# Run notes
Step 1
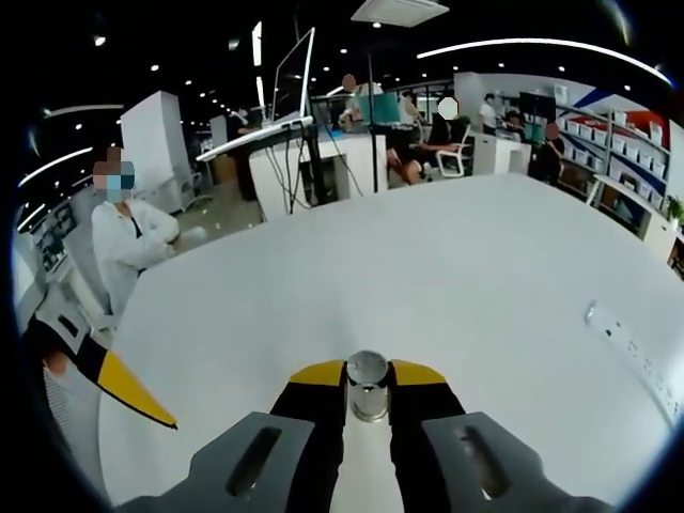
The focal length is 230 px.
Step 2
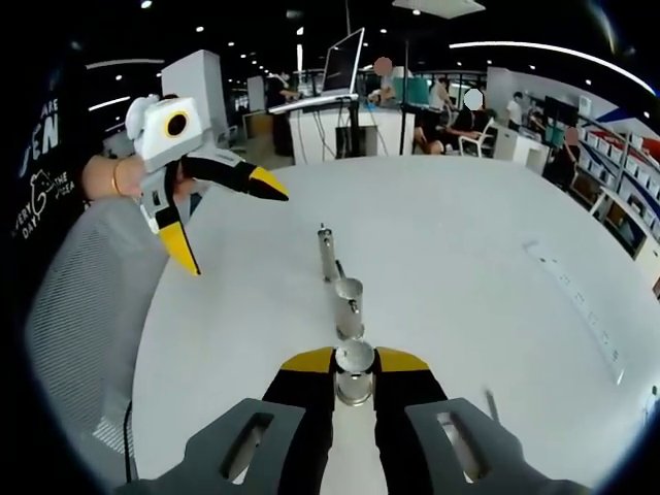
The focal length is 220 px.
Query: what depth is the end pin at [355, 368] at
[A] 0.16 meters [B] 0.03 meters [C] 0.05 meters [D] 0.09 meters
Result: D
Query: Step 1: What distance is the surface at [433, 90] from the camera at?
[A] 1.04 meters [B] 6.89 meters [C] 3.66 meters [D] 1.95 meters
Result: C
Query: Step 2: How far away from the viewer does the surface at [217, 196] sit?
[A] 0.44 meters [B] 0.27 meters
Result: A
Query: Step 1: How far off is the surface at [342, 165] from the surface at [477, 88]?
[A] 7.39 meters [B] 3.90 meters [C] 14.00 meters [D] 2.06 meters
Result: B
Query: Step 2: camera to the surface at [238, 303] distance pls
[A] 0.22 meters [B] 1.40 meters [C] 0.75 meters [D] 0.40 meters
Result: A
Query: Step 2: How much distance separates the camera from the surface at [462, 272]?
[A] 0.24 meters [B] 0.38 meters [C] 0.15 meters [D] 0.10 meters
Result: A
